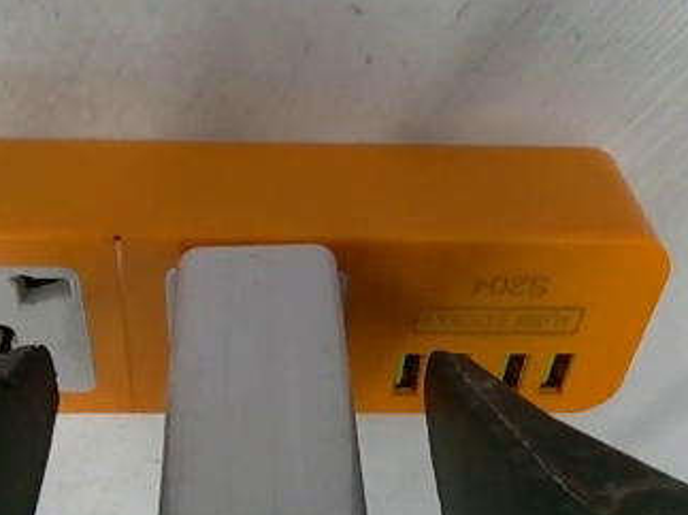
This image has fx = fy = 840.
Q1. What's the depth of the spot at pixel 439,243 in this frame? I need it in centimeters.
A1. The camera is 15.2 centimeters from the spot at pixel 439,243.

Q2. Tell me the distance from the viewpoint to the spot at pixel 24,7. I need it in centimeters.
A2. Depth: 14.8 centimeters.

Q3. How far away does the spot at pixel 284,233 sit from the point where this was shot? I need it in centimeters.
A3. 14.8 centimeters.

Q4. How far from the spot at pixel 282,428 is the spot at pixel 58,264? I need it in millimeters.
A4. Around 56 millimeters, point to point.

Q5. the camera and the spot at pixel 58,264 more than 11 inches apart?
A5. no

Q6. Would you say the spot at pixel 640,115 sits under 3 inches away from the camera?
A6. no

